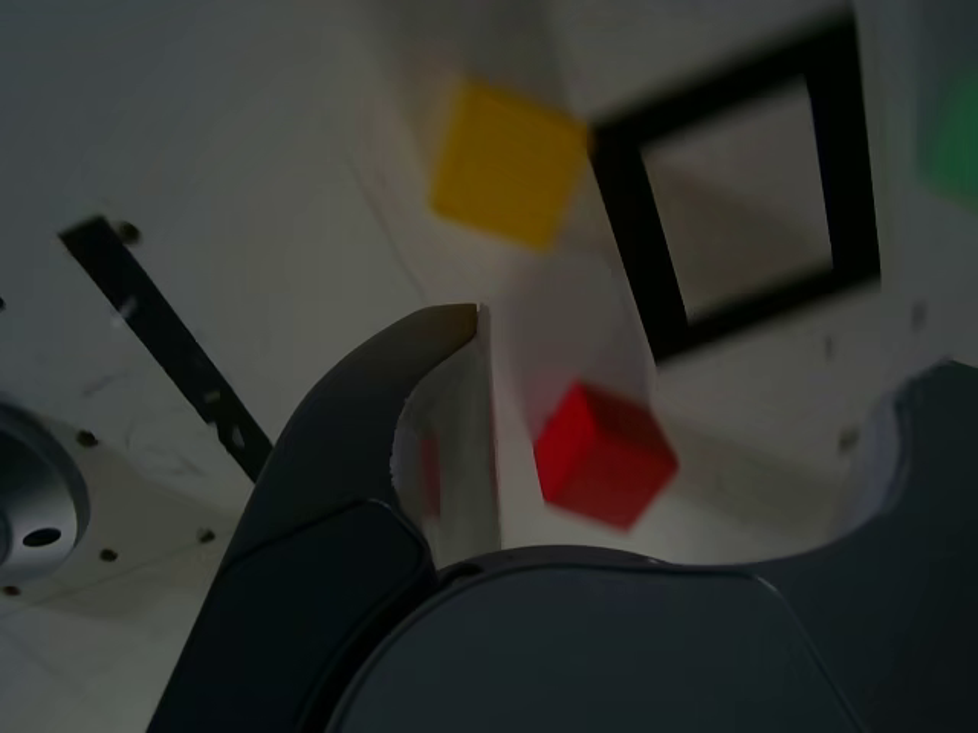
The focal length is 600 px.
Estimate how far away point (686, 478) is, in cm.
28.8
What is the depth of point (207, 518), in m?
0.285
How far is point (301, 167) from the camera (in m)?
0.213
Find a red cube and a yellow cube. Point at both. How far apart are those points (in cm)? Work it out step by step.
Red cube: pixel (605, 457), depth ≈ 24.0 cm
Yellow cube: pixel (508, 162), depth ≈ 17.7 cm
Difference across the image ≈ 10.6 cm
Depth difference = 24.0 - 17.7 = 6.3 cm
Distance = √(difference across the image² + depth difference²) = √(10.6² + 6.3²) = 12.3 cm
